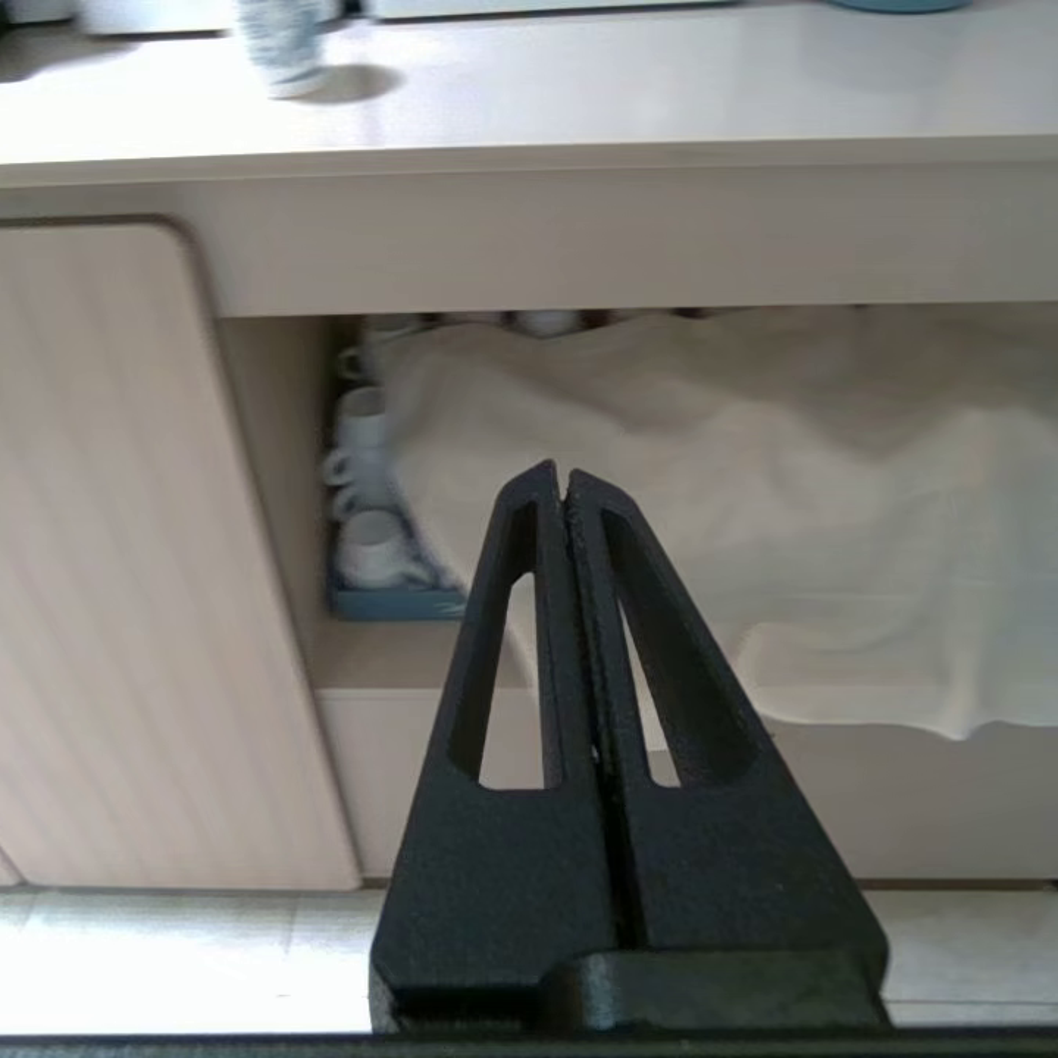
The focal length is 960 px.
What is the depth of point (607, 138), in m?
0.521
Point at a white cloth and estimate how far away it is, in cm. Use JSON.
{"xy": [907, 479], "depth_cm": 79.3}
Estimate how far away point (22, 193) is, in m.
0.544
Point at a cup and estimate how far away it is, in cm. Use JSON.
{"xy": [378, 563], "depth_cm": 89.2}
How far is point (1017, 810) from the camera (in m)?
0.984
